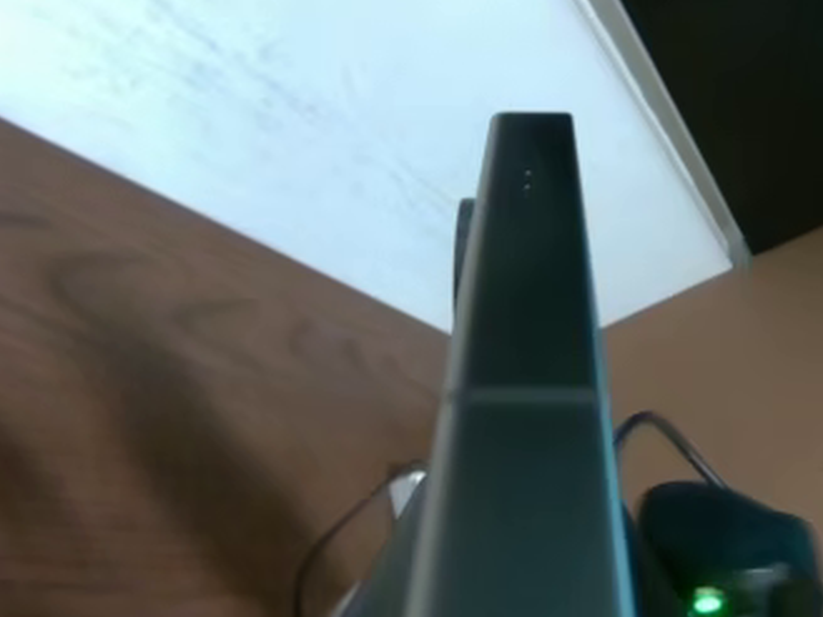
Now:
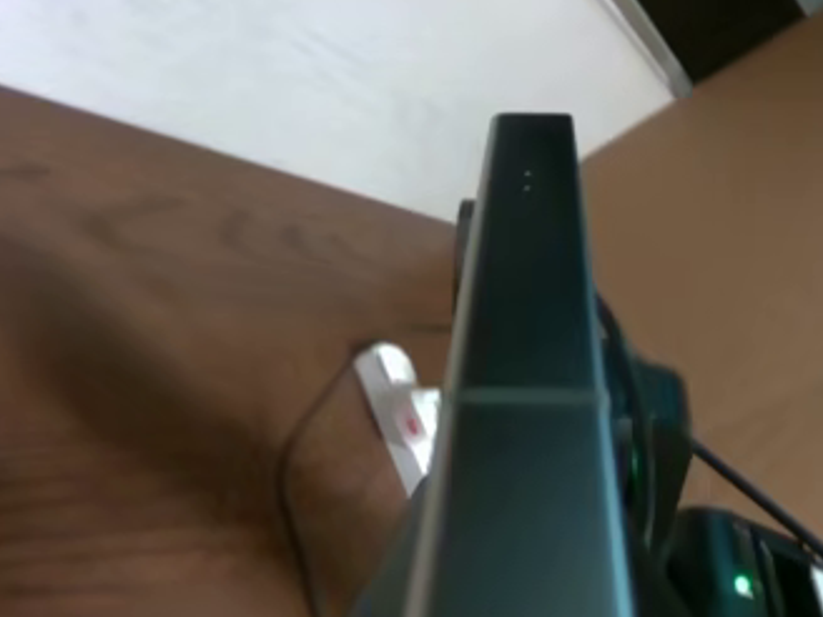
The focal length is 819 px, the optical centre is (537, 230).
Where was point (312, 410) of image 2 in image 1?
[340, 525]
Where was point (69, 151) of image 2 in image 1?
[169, 244]
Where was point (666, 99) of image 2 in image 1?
[723, 265]
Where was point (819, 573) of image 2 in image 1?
out of view
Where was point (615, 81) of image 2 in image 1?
[678, 243]
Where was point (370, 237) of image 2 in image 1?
[421, 360]
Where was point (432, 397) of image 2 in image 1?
hidden
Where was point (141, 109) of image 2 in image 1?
[239, 213]
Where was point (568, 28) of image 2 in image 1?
[641, 189]
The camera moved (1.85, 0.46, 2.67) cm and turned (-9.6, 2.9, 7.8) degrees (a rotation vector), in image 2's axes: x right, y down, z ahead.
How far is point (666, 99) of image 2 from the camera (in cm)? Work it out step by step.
Same point in image 1: (723, 265)
Lens distortion: small
Corrected for the turn = (723, 265) rotated by (9.6, -2.9, -7.8) degrees = (675, 105)
Disparity in x = 675 − 666 = 9 px, too small to triangulate
Depth by eye ≈ 112.3 cm
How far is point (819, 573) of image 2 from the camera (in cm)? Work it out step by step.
Same point in image 1: out of view, so can't triangulate
Depth by eye ≈ 33.3 cm
